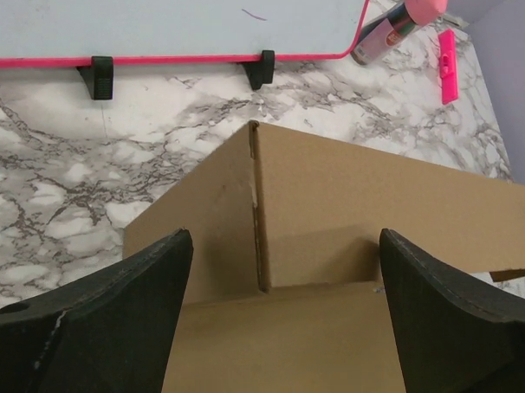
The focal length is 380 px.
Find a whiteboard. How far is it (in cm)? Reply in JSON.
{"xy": [62, 20], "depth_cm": 23.5}
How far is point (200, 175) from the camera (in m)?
0.164
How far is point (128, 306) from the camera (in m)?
0.093
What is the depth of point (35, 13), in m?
0.224
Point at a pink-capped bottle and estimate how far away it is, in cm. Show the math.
Position in the image: (419, 8)
Opposite edges: (390, 9), (409, 33)
Span in pixels = √((409 − 390)² + (33 − 9)²) = 31 px
Physical span ≈ 3.6 cm
Distance = focal length × physical span / span in pixels = 380 × 3.6 / 31 = 44.1 cm
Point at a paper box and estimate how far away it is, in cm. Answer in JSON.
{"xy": [287, 202], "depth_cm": 13.1}
